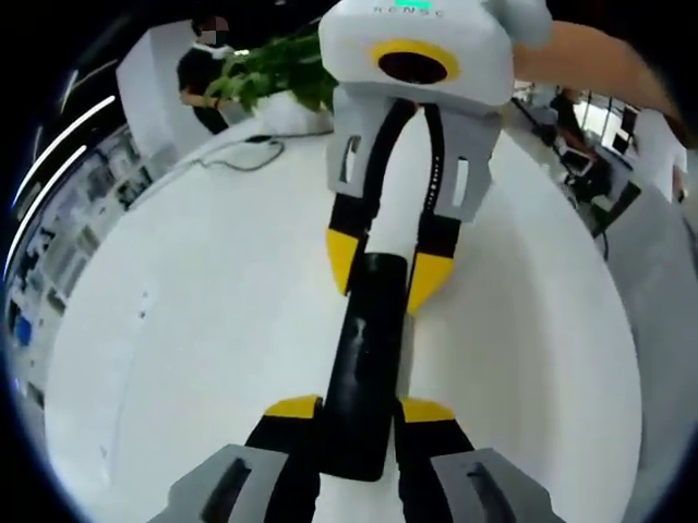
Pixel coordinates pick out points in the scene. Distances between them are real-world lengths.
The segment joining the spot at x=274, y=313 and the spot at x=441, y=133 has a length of 17.9 cm.
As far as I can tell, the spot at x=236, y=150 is 49.9 cm from the camera.
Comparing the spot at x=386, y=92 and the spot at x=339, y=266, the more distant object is the spot at x=339, y=266.
